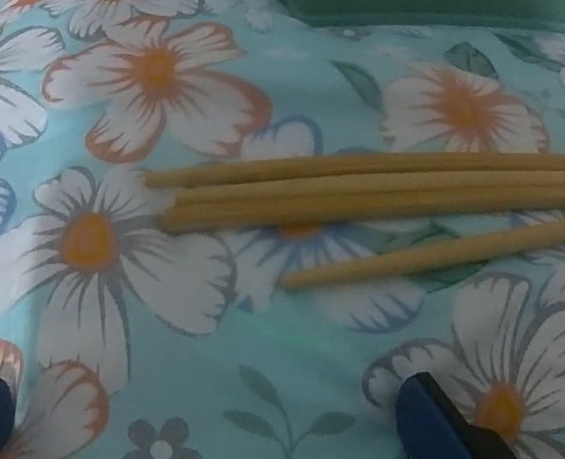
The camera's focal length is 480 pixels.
Camera distance of the point at (458,167)?
(1) 22.3 centimeters
(2) 14.3 centimeters
(3) 34.9 centimeters

(2) 14.3 centimeters

Which one is deeper in the image, the point at (459,385) or the point at (406,125)?
(1) the point at (406,125)
(2) the point at (459,385)

(1) the point at (406,125)

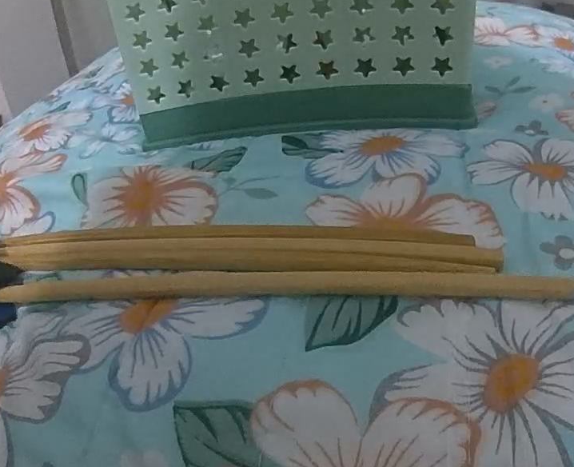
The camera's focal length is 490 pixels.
Camera distance of the point at (241,436)?
(1) 22.4 centimeters
(2) 11.3 centimeters

(2) 11.3 centimeters

Which one is deeper in the image, the point at (149,116) or the point at (375,271)?
(1) the point at (375,271)
(2) the point at (149,116)

(2) the point at (149,116)

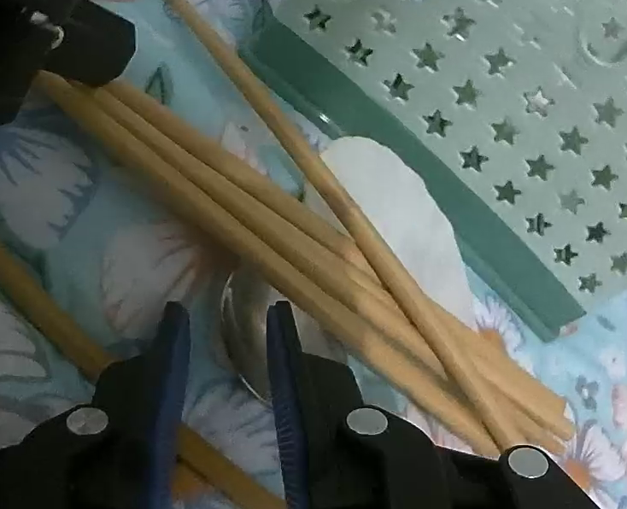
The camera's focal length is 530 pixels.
Camera distance of the point at (461,137)?
(1) 7.8 centimeters
(2) 19.1 centimeters
(3) 4.9 centimeters
(4) 12.2 centimeters

(2) 19.1 centimeters

Which one is deeper in the image, the point at (394,288) or the point at (340,121)?
(1) the point at (394,288)
(2) the point at (340,121)

(2) the point at (340,121)

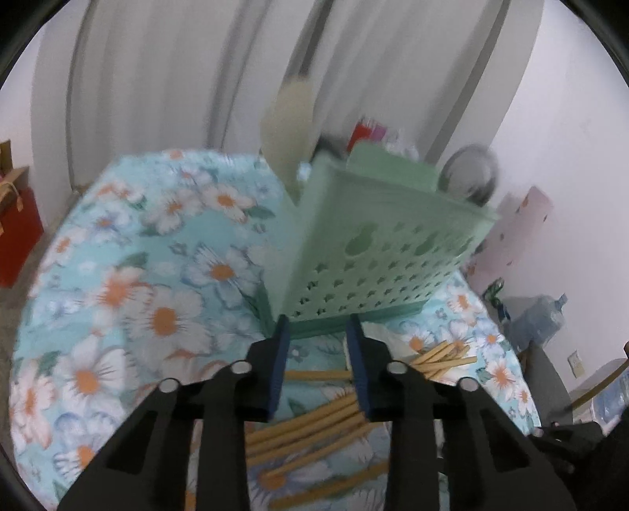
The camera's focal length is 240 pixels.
Camera distance of the point at (205,333)?
(1) 14.4 centimeters
(2) 28.1 centimeters

(1) 14.4 centimeters

Which one is deeper in the image, the point at (178,301) or the point at (346,147)?
(1) the point at (346,147)
(2) the point at (178,301)

(1) the point at (346,147)

